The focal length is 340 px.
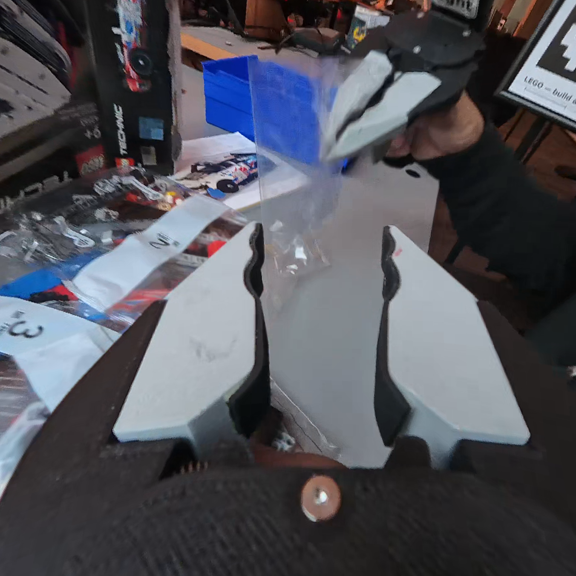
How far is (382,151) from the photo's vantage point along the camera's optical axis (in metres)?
0.268

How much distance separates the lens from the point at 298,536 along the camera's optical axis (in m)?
0.049

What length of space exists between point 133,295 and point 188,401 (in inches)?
9.78

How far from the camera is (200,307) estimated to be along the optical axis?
93 millimetres

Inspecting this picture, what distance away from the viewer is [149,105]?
0.397 m

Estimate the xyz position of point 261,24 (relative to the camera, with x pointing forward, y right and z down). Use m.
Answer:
(0.991, -0.078, -0.808)

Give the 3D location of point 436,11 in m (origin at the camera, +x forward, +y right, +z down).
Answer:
(0.243, 0.118, -0.221)

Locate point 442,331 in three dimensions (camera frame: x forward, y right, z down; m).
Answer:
(0.080, 0.038, 0.010)

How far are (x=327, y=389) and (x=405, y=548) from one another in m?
0.268

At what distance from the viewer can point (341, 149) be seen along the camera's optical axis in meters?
0.226

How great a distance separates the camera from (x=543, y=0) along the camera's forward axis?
2.550m

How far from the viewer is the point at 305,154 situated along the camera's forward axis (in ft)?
0.623

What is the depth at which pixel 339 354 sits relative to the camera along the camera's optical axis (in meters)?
0.337

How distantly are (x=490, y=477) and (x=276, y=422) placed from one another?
8.85 inches

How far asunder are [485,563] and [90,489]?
0.058m

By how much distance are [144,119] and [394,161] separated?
0.295m

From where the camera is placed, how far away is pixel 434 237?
1.918 metres
